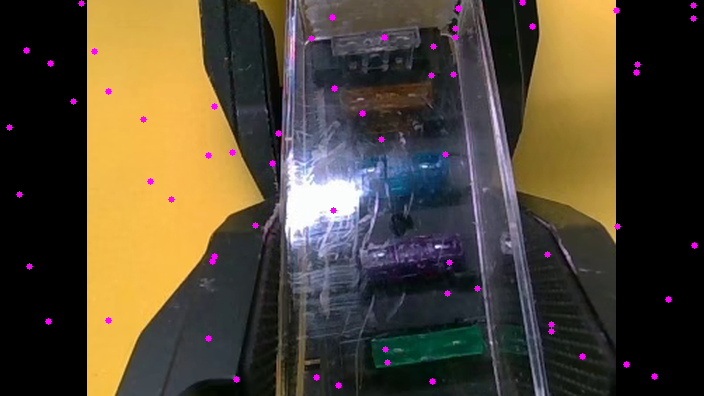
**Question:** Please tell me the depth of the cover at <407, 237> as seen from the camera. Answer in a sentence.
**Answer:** The cover at <407, 237> sits 9.2 cm from the camera.

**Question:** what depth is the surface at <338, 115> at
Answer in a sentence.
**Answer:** From the viewpoint of this photo, the surface at <338, 115> is 10.2 cm away.

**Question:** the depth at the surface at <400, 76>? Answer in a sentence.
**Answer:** The distance from the camera to the surface at <400, 76> is 10.4 cm.

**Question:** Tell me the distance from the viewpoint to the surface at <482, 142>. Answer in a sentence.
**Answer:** From where the picture was taken, the surface at <482, 142> is about 9.9 cm away.

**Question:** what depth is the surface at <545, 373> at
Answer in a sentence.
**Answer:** The estimated depth of the surface at <545, 373> from the camera is 7.7 cm.

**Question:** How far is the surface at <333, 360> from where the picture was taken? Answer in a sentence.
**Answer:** The depth of the surface at <333, 360> is 8.5 cm.

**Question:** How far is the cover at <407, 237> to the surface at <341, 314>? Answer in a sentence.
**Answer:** Measured in 3D, the distance from the cover at <407, 237> to the surface at <341, 314> is 1.6 cm.

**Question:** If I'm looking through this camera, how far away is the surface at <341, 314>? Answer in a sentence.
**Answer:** Relative to the camera, the surface at <341, 314> sits at a depth of 8.7 cm.

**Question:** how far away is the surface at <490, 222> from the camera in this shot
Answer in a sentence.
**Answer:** The camera is separated from the surface at <490, 222> by 9.3 cm.

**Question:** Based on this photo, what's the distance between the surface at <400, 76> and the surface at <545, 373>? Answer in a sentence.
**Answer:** Going straight from the surface at <400, 76> to the surface at <545, 373> covers 5.7 cm.

